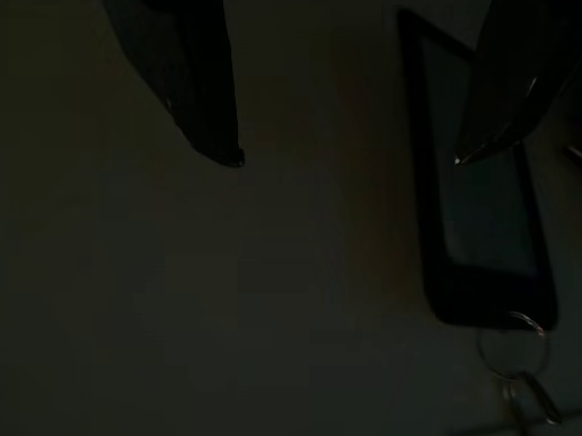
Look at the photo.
is the spot at 549,331 behind the spot at 148,70 depth-wise
(Y/N) Answer: Y
is the spot at 509,251 behind the spot at 503,147 depth-wise
(Y/N) Answer: Y
is the spot at 125,30 behind the spot at 360,392 depth-wise
(Y/N) Answer: N
Give me the depth of the spot at 523,98. In inches, please. Number only. Answer: 3.0
